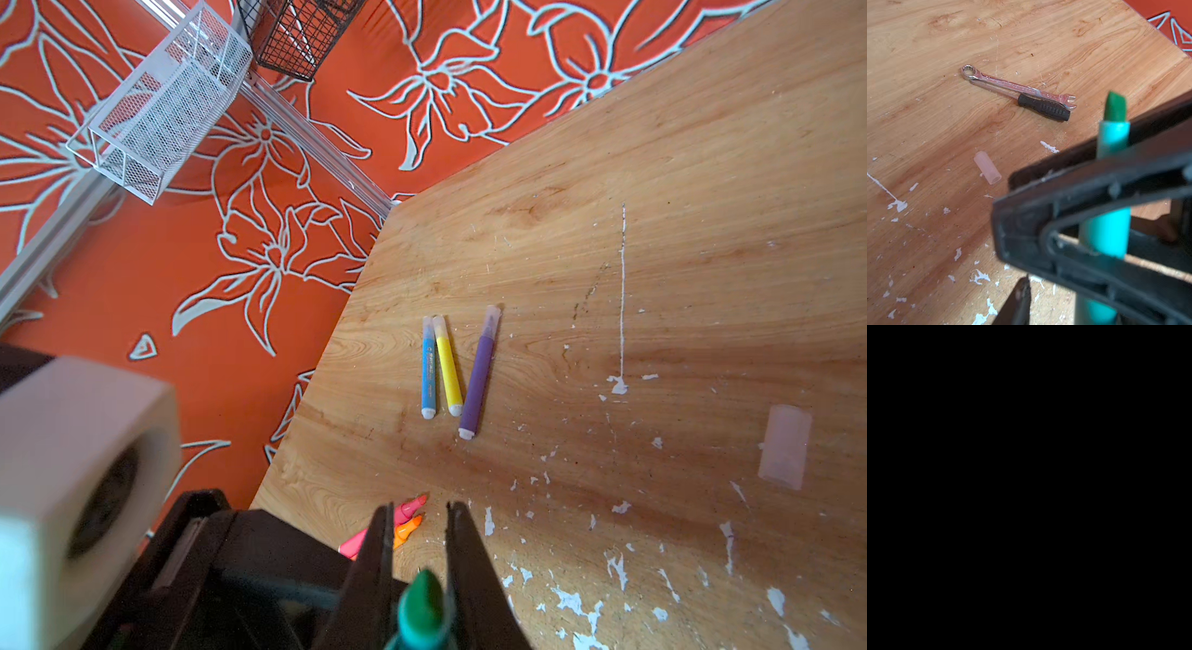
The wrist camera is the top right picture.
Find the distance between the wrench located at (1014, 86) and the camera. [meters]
~0.327 meters
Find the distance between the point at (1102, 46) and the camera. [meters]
~0.390 meters
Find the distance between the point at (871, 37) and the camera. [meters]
~0.344 meters
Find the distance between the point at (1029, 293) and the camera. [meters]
~0.094 meters
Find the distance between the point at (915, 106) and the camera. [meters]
~0.304 meters
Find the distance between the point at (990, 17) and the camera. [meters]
~0.387 meters
